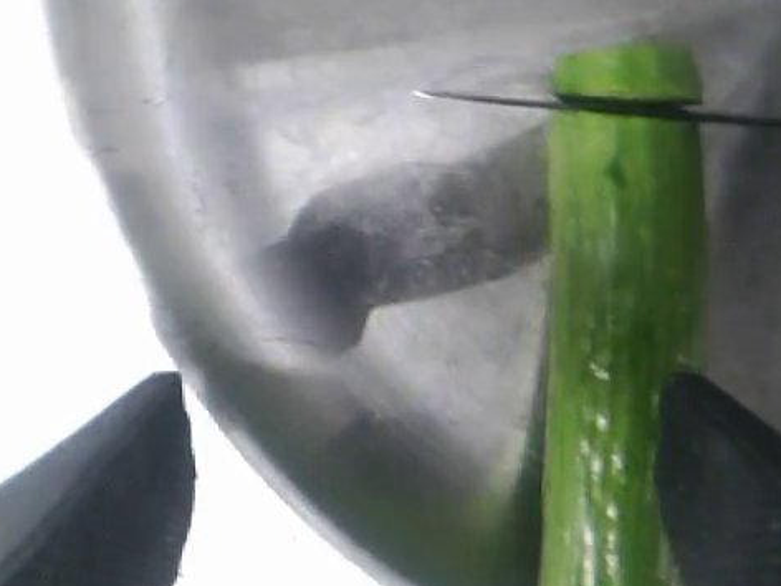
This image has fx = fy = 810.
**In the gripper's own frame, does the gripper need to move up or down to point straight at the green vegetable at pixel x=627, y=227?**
Up

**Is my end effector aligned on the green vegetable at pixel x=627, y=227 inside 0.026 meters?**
No

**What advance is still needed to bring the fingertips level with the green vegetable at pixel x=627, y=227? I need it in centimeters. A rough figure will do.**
~1 centimeter

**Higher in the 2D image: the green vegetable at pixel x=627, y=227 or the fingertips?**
The green vegetable at pixel x=627, y=227

